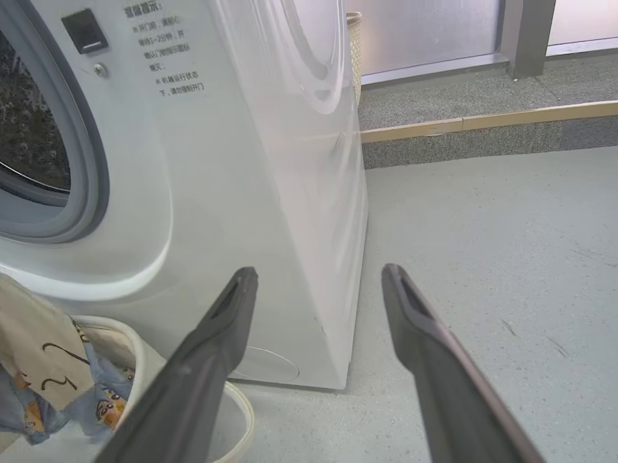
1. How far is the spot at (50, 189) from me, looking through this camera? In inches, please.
Approx. 15.0 inches.
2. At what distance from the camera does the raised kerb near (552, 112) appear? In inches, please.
Approx. 28.6 inches.
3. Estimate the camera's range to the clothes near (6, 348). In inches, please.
Approx. 11.1 inches.
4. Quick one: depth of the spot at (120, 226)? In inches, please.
Approx. 12.6 inches.
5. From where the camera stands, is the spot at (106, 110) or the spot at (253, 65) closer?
The spot at (253, 65).
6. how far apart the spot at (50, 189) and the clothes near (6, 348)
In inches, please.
Approx. 7.4 inches.
